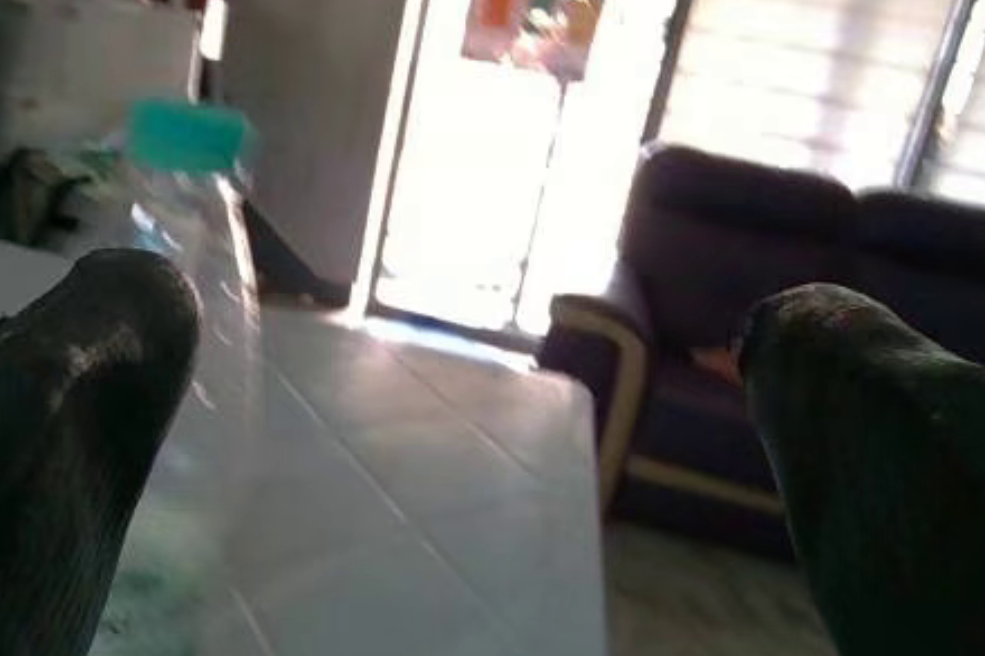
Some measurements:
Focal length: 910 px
width across the green cap at (193, 139): 15 mm.
the green cap at (193, 139) maximum length: 28 mm.
depth to the green cap at (193, 139): 206 mm.
